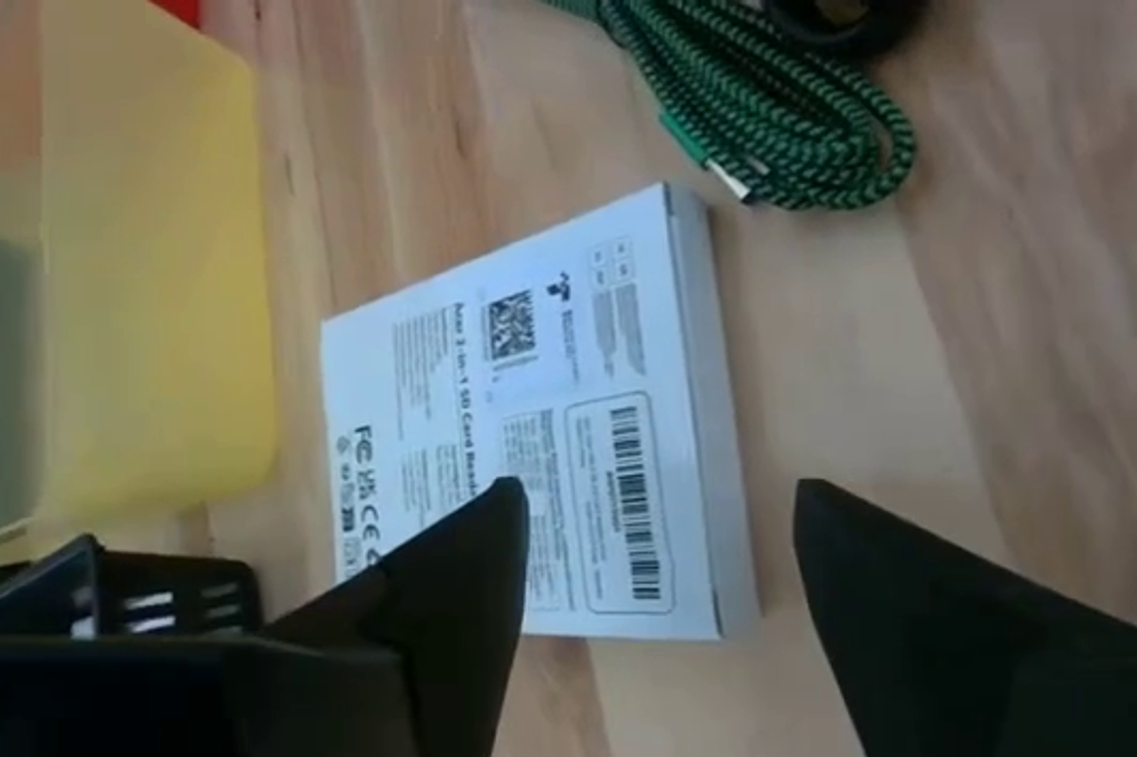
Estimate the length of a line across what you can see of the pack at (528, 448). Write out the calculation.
Real size ≈ 8.2 cm
Endpoints: (503, 248), (552, 635)
Apparent size = √((552 − 503)² + (635 − 248)²) = 390 px
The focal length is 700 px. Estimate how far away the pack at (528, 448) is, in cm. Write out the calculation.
Depth = focal length × real size / apparent size = 700 × 8.2 / 390 = 14.7 cm
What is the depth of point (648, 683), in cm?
14.5
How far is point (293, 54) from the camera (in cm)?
24.8
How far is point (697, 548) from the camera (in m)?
0.124
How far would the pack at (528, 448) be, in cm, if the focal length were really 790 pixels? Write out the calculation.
Depth = focal length × real size / apparent size = 790 × 8.2 / 390 = 16.6 cm
